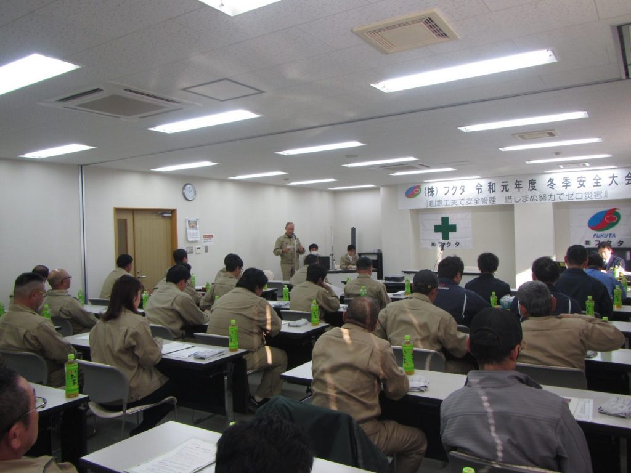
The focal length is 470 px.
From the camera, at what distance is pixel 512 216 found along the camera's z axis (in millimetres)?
10672

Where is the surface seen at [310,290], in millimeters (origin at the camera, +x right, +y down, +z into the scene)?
(-52, 603, 5285)

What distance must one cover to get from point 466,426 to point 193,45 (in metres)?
2.60

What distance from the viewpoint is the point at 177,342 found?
12.9 ft

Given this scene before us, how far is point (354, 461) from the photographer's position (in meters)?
1.74

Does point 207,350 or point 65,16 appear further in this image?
point 207,350

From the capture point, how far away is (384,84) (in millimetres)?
3861

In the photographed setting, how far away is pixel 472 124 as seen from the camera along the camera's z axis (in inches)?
208

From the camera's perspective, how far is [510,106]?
180 inches

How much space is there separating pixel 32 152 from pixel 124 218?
222cm

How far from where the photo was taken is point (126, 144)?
19.9ft

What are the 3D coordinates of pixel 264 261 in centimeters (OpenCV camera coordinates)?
(-121, 59, 1124)

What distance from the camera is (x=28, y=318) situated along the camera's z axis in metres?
3.40

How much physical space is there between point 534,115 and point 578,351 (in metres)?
3.10

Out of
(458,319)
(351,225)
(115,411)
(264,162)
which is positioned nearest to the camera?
(115,411)

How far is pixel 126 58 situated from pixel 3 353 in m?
2.24

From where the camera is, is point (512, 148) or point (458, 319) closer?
point (458, 319)

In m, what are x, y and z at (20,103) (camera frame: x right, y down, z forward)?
(-2.51, -1.13, 4.02)

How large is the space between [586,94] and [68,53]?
417cm

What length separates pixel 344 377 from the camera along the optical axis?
2357 millimetres

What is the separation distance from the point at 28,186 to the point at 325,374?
6.57m

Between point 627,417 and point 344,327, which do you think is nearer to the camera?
point 627,417

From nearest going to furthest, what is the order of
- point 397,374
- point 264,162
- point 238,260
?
point 397,374
point 238,260
point 264,162
